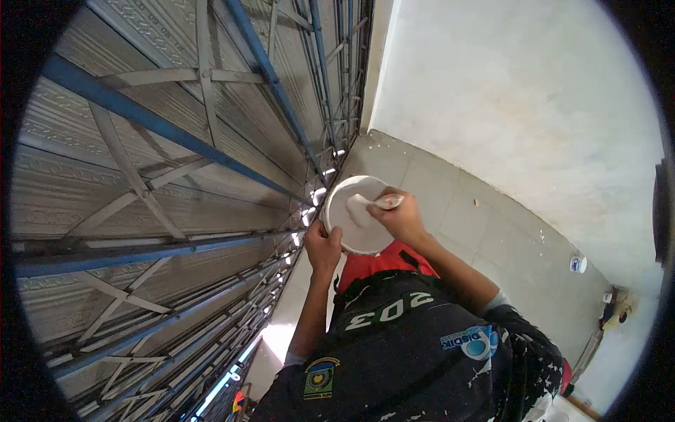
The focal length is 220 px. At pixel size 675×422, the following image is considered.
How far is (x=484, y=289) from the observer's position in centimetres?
32.3

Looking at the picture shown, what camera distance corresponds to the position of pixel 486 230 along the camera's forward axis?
138.1cm

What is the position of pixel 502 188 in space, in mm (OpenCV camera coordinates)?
(1199, -183, 1271)

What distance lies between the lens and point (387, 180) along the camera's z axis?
1.41m

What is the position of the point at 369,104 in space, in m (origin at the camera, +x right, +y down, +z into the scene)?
(0.151, -0.579, 1.042)

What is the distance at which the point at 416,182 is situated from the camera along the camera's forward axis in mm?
1424

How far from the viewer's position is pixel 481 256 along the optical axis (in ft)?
4.50

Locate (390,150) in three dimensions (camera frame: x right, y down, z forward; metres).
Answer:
(0.341, -0.435, 1.424)

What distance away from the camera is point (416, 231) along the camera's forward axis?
0.38m

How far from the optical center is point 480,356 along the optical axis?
146mm

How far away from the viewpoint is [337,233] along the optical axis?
43.3cm

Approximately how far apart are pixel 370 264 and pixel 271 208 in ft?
1.24

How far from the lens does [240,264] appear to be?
2.108ft
